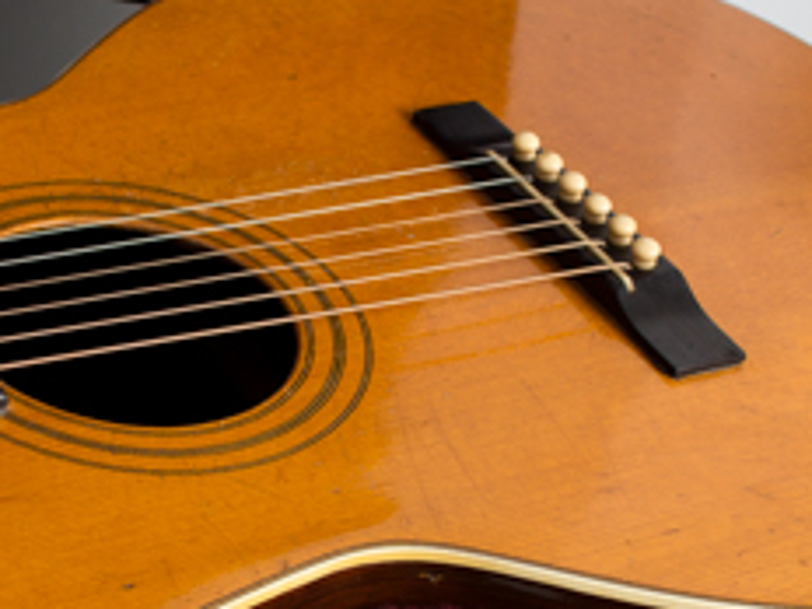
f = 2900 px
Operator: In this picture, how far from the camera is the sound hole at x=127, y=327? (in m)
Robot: 0.856 m.
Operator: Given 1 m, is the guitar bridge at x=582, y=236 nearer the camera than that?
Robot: yep
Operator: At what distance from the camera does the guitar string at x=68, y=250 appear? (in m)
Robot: Its depth is about 0.854 m.
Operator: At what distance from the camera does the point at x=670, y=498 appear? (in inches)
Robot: It's roughly 30.5 in from the lens.
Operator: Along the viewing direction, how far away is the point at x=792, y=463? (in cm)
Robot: About 79.0 cm.
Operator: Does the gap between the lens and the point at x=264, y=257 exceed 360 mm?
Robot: yep
